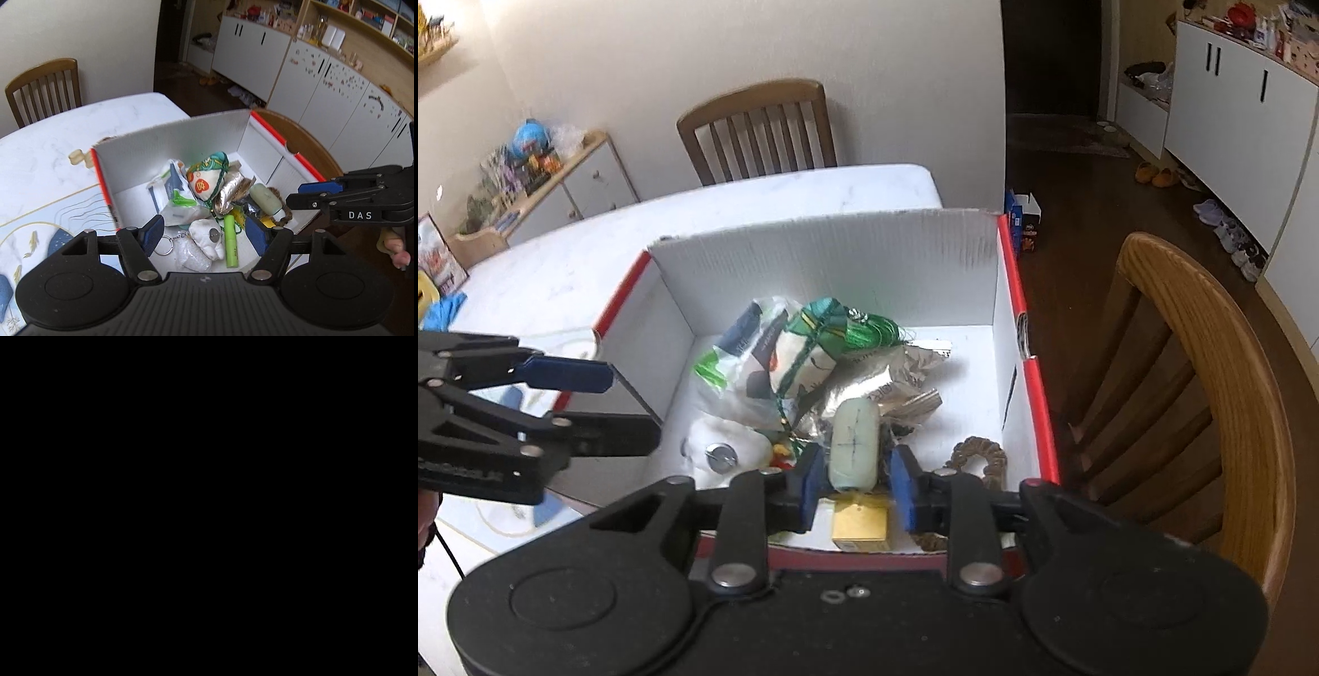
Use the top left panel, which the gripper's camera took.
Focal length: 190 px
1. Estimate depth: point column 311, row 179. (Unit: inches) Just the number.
10.8
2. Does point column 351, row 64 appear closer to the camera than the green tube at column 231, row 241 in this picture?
No.
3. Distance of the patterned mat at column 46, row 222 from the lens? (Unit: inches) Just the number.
9.2
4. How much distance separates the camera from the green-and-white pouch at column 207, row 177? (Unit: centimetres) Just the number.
26.5
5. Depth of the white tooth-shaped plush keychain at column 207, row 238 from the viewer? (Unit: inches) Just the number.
8.8
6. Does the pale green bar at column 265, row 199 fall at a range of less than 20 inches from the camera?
Yes.
